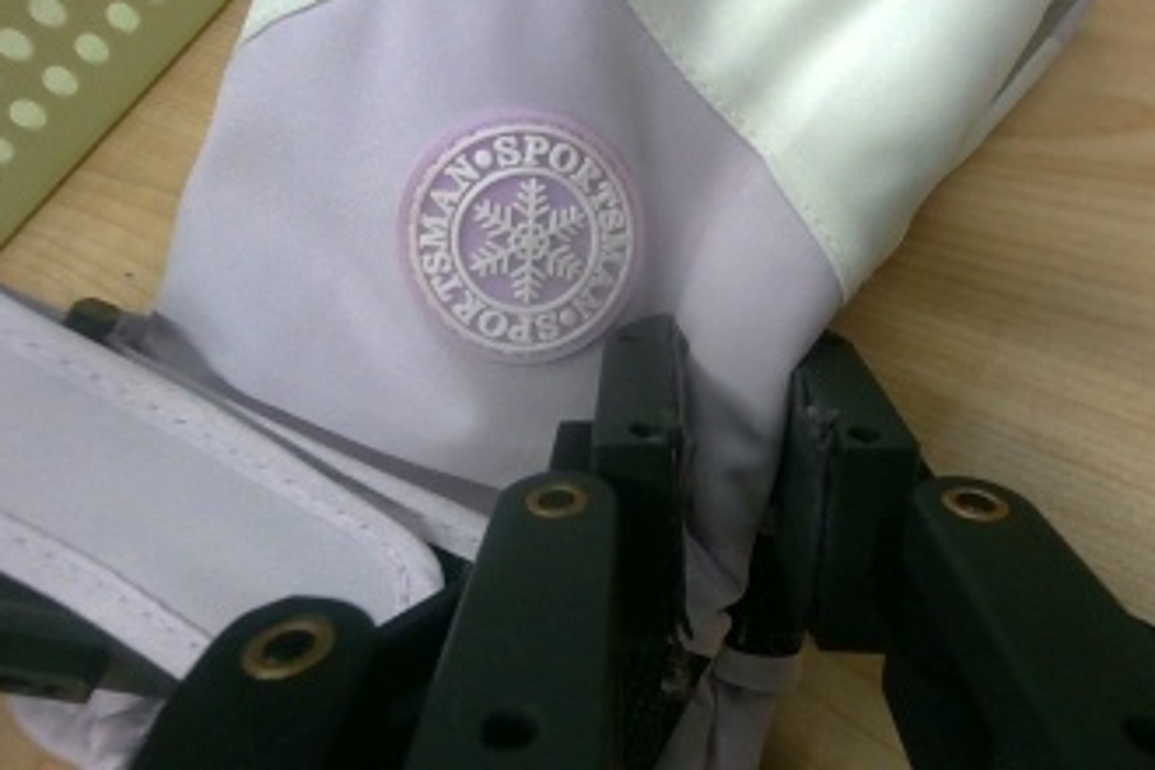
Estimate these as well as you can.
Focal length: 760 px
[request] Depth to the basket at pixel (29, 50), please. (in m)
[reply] 0.239 meters
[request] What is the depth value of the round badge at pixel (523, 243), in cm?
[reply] 9.2 centimeters
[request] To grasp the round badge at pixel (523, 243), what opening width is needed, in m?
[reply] 0.027 meters
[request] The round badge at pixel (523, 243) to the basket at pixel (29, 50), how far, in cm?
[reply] 24.6 centimeters
